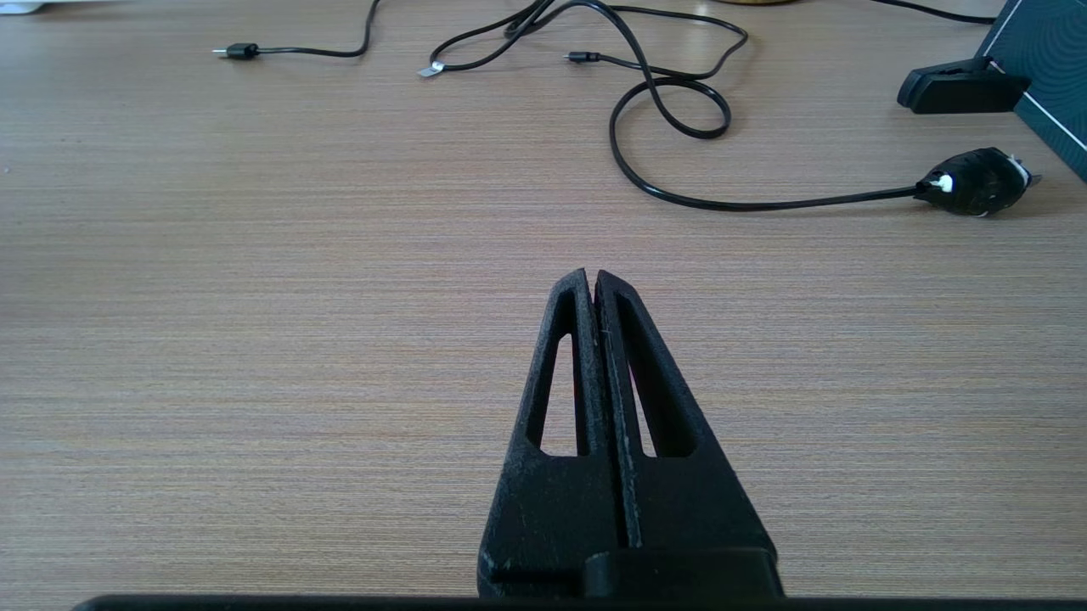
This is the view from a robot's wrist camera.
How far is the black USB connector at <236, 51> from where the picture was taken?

roughly 388 millimetres

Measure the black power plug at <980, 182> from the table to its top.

roughly 24 millimetres

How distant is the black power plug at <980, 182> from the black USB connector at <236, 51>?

roughly 458 millimetres

